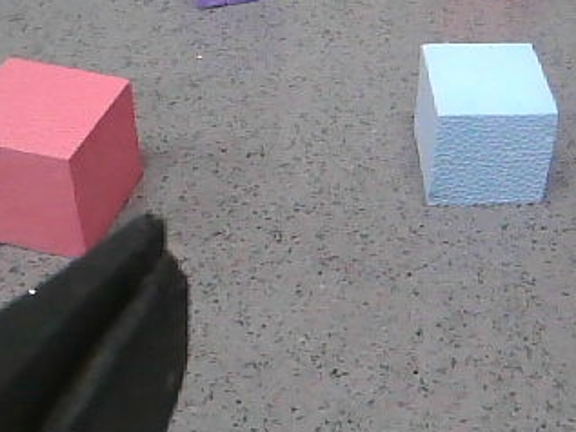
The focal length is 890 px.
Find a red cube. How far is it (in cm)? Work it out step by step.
Pixel: (42, 153)
Opposite edges: (20, 245), (56, 65)
Apparent size = √((56 - 20)² + (245 - 65)²) = 184 px
Physical size ≈ 8.2 cm
Depth = focal length × physical size / apparent size = 890 × 8.2 / 184 = 39.7 cm
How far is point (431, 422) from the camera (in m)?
0.347
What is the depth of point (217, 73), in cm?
52.3
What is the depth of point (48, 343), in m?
0.079
